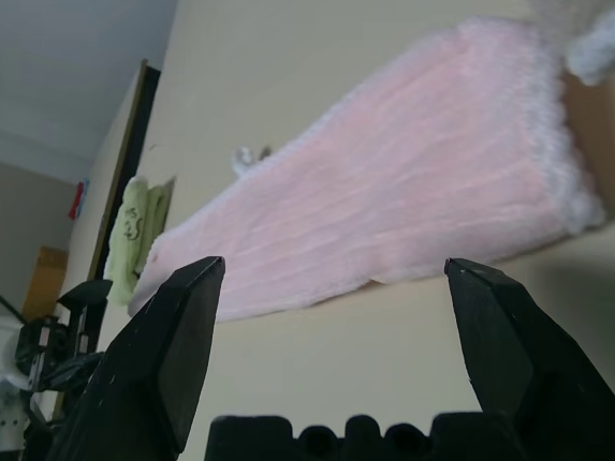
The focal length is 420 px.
Of the surface at (444, 181) and the surface at (280, 24), the one sitting further away is the surface at (280, 24).
The estimated depth of the surface at (243, 219) from the camera is 13.2 inches.
Relative to the camera, the surface at (561, 177) sits at a depth of 5.7 inches.
Along the camera's viewing axis, the surface at (418, 329) is 6.8 inches out.
From the surface at (561, 177) to the surface at (3, 181) it is 111.4 inches.
The distance between the lens and the surface at (3, 181) is 90.4 inches.
From the surface at (440, 57) to the surface at (280, 24) it is 11.1 inches.
